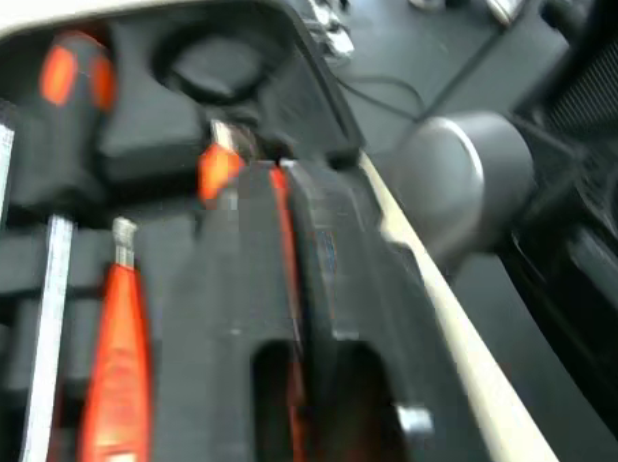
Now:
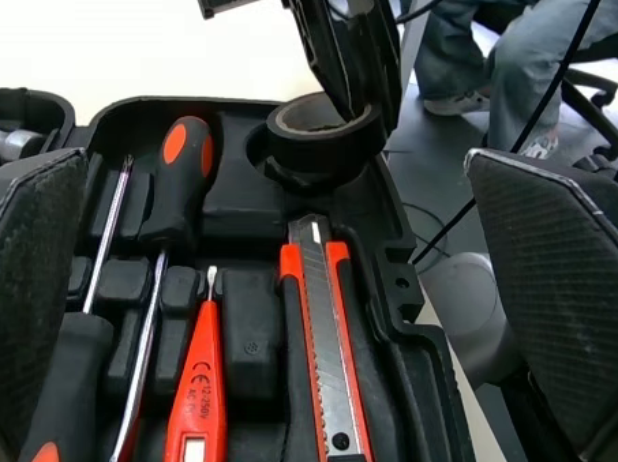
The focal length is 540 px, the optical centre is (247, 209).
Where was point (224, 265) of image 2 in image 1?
[138, 215]
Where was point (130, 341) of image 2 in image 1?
[30, 339]
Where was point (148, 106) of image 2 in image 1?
[20, 35]
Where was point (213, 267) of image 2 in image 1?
[121, 224]
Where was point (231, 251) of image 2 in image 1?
[146, 195]
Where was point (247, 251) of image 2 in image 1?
[166, 191]
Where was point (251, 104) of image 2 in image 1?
[146, 4]
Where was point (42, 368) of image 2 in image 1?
on the gripper
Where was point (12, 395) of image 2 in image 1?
on the gripper
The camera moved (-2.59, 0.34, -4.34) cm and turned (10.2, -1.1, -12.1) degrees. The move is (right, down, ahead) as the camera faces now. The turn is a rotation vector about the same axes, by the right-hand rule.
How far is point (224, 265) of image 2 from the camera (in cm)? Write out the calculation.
In image 1: (138, 215)
Lens distortion: small
Corrected for the turn = (138, 215) rotated by (-10.2, 1.1, 12.1) degrees = (138, 289)
Disparity in x = 138 - 224 = -86 px
Pixels from centre = 138 - 247 = -109 px
Depth = (focal length × move right - pixels from centre × move ahead) / disparity = (540 × (-2.59) - (-109) × (-4.34)) / (-86) = (-1398.6 - 473.06) / (-86) = -1871.66 / (-86) = 21.8 cm
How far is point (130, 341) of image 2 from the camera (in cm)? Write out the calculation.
In image 1: (30, 339)
Lens distortion: small
Corrected for the turn = (30, 339) rotated by (-10.2, 1.1, 12.1) degrees = (-3, 393)
Disparity in x = -3 - 130 = -133 px
Pixels from centre = -3 - 247 = -250 px
Depth = (focal length × move right - pixels from centre × move ahead) / disparity = (540 × (-2.59) - (-250) × (-4.34)) / (-133) = (-1398.6 - 1085) / (-133) = -2483.6 / (-133) = 18.7 cm
